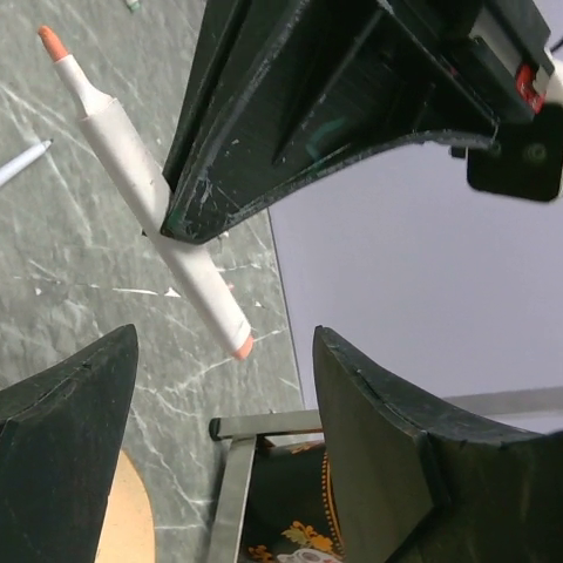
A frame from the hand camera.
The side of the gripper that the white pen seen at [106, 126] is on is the left.
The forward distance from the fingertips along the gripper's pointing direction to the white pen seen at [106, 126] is 0.02 metres.
